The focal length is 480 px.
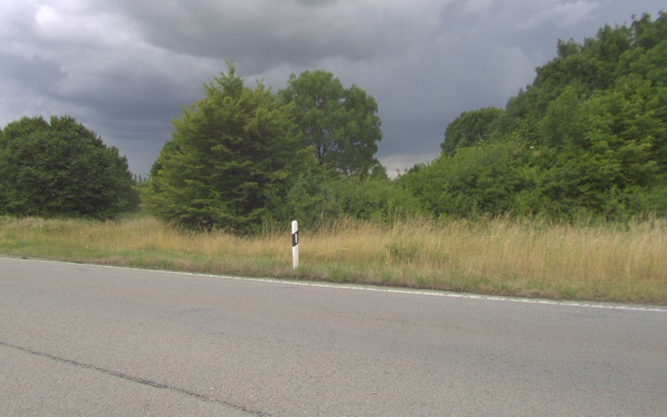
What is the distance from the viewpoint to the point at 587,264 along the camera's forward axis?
993 cm

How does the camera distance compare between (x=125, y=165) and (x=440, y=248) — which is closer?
(x=440, y=248)

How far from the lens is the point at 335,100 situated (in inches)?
1019

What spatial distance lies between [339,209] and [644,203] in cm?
1005

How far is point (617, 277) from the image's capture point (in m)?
9.57

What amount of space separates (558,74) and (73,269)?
995 inches

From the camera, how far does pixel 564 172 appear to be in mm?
19703

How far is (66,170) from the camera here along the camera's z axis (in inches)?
1163

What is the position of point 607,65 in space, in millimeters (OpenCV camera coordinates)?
(13006, -6728, 24265)

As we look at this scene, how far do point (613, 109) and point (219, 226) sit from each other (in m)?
17.3

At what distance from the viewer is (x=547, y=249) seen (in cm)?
1209

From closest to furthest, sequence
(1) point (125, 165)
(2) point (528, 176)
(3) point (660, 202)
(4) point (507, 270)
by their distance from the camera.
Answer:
(4) point (507, 270)
(3) point (660, 202)
(2) point (528, 176)
(1) point (125, 165)

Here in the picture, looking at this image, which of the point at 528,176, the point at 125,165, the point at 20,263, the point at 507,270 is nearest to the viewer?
the point at 507,270

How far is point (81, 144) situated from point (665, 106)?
32.6 m

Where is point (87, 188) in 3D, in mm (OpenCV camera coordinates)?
(-15794, -1203, 28946)

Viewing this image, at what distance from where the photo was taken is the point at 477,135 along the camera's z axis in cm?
4203

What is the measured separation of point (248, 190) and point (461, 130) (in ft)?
98.7

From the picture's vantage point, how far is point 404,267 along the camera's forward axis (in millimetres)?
10496

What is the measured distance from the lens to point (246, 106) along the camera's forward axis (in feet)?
62.2

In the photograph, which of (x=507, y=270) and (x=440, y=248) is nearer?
(x=507, y=270)

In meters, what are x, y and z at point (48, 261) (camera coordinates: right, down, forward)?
(-7.68, 1.40, 12.12)

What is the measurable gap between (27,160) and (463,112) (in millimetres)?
35948

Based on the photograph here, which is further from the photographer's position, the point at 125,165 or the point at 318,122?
the point at 125,165
